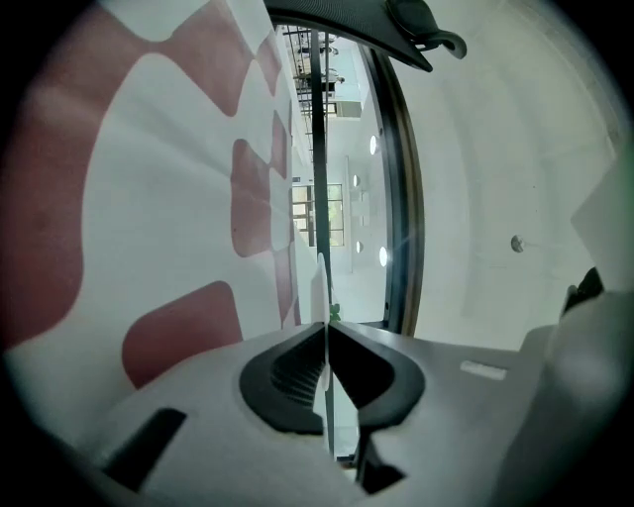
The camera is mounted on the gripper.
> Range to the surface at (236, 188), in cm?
9.8 cm.
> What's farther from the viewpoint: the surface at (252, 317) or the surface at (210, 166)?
The surface at (252, 317).
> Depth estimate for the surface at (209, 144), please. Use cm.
6.4 cm.
